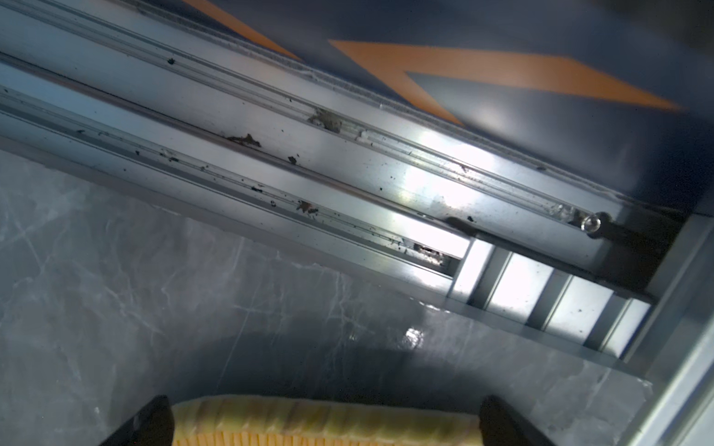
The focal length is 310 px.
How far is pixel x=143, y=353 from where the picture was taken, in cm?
Its depth is about 12.3 centimeters.
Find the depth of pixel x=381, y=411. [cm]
Around 11.2 centimeters.
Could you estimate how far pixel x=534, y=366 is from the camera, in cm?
Its depth is about 13.4 centimeters.
